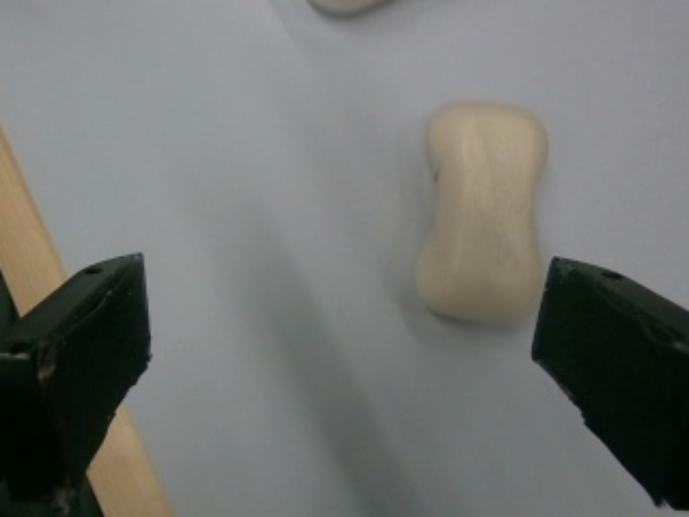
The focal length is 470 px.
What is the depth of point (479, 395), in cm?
19.6
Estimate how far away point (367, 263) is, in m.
0.21
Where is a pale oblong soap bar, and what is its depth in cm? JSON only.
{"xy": [481, 263], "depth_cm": 17.6}
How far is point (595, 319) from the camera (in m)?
0.08
